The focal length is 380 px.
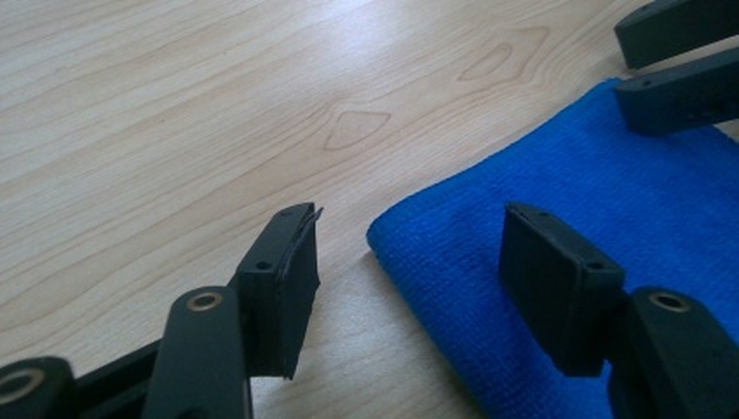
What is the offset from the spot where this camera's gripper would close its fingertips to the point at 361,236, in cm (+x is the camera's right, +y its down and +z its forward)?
(-1.2, 0.2, 1.7)

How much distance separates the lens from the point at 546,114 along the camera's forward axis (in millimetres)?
160

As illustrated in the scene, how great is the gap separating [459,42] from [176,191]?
139 millimetres

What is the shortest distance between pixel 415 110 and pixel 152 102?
4.21 inches

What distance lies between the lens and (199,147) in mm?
143

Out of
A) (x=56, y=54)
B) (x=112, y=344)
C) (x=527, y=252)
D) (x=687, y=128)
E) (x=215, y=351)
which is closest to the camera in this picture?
(x=215, y=351)

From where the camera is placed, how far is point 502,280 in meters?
0.097

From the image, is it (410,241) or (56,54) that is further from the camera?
(56,54)

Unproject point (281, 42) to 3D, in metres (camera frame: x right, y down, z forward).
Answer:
(-0.040, -0.076, 0.171)

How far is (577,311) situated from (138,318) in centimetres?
11.9

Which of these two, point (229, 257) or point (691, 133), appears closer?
point (229, 257)

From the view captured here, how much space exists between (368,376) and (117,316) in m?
0.078

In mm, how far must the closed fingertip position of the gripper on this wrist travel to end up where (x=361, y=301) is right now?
26

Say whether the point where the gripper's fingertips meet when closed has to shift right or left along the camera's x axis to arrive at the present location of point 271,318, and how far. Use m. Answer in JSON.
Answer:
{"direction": "left", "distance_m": 0.028}

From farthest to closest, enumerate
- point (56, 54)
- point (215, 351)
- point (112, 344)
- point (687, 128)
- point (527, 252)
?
point (56, 54) > point (687, 128) > point (112, 344) > point (527, 252) > point (215, 351)

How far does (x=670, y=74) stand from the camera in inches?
5.32

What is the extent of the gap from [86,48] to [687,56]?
0.276 meters

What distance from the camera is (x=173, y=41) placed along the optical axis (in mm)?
168

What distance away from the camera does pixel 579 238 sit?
79 mm

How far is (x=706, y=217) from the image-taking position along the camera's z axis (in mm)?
123

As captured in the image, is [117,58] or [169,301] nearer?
[169,301]

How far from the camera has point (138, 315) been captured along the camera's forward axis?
115mm

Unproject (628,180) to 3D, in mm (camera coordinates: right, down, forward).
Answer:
(90, -10, 131)

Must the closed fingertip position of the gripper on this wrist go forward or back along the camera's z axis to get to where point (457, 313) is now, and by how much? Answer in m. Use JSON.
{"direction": "back", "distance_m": 0.020}

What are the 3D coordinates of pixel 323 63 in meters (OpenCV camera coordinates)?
(-0.021, -0.064, 0.166)

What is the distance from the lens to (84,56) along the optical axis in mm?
161
